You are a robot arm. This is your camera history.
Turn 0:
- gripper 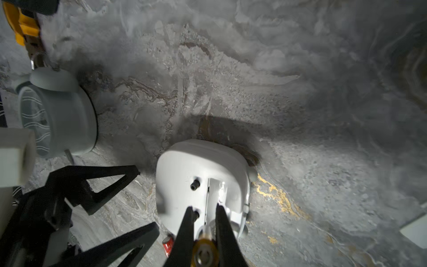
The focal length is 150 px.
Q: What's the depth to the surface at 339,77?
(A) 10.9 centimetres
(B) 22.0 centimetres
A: (A)
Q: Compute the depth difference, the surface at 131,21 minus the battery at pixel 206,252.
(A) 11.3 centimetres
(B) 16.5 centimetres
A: (A)
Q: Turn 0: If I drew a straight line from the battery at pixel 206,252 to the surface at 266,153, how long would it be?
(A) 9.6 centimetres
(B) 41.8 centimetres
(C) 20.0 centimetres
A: (A)
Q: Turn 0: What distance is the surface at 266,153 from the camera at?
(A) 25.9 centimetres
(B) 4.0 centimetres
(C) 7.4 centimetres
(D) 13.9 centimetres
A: (D)
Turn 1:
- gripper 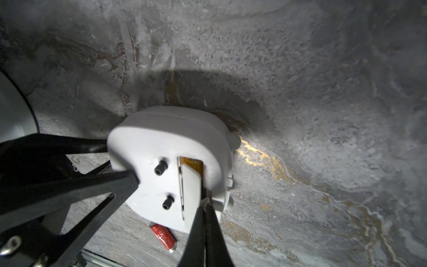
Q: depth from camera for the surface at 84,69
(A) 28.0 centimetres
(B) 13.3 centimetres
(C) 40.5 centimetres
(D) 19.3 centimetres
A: (B)
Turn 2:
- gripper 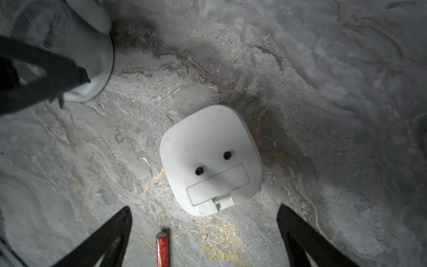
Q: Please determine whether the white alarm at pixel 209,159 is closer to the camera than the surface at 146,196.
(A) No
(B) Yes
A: (B)
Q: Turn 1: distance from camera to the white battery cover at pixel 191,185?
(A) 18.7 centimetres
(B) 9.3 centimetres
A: (B)
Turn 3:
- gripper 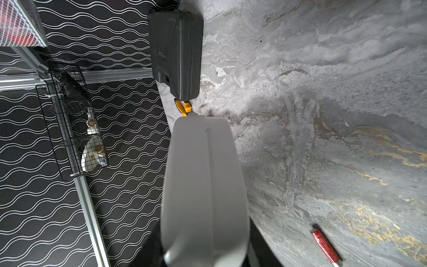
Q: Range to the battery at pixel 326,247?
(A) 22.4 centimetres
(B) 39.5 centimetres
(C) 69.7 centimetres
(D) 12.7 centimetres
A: (A)
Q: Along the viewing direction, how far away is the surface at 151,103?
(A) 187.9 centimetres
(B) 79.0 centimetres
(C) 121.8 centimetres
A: (B)
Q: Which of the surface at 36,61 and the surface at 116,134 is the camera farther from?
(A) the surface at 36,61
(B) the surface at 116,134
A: (B)
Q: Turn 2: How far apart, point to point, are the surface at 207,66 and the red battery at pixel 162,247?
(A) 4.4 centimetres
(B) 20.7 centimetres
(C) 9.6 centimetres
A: (B)
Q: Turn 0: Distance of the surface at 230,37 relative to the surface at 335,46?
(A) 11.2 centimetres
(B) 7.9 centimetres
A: (B)
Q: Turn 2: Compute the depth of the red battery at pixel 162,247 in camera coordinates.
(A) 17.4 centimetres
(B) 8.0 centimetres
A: (A)
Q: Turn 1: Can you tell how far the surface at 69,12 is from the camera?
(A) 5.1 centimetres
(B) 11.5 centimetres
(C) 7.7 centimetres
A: (B)
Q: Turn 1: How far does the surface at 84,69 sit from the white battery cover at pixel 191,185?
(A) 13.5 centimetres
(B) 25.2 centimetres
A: (A)
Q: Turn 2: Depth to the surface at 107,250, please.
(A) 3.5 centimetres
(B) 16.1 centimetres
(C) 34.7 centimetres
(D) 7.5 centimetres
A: (D)
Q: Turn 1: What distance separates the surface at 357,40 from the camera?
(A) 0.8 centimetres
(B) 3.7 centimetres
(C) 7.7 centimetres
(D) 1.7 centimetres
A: (C)
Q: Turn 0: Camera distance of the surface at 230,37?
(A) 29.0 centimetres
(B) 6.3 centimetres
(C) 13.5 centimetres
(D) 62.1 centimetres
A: (C)
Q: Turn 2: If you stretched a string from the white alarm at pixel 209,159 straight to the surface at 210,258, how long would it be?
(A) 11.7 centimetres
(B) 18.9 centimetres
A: (A)
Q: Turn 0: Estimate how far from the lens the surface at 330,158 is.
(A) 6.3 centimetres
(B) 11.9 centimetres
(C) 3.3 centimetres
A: (B)
